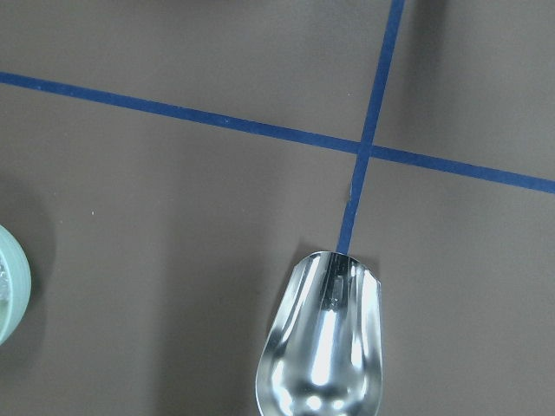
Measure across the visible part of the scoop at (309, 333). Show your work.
Real size ≈ 8.9 cm
Endpoints: (270, 333), (380, 333)
Size in the image = 380 − 270 = 110 px
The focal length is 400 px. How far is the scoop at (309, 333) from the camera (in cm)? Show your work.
Depth = focal length × real size / size in the image = 400 × 8.9 / 110 = 32.4 cm
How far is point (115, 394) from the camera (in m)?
0.358
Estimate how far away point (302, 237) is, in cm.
34.0
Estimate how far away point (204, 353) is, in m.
0.351
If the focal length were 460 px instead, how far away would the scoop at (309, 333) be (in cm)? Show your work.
Depth = focal length × real size / size in the image = 460 × 8.9 / 110 = 37.2 cm
